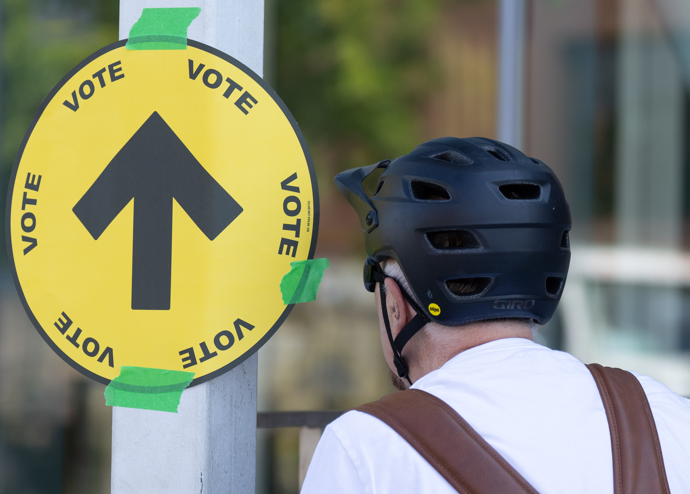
**Depth of the spot at pixel (506, 357) from the viewer? Answer in centimeters.**
95.0 centimeters

**Find the depth of the yellow circular sign at (161, 211). Answer in centimeters.**
113.5 centimeters

**Where along the depth axis is the black bicycle helmet at (468, 228), counting from the camera? Answer in centimeters.**
102.2 centimeters

**Quick one: depth of the spot at pixel (239, 397)? Answer in centimeters.**
115.1 centimeters

**What distance is the spot at pixel (276, 289) from the camera at? Answer in centimeters.**
113.3 centimeters

**If I'm looking through this camera, how far away is the green masking tape at (147, 388)? Answer in centimeters.**
112.6 centimeters

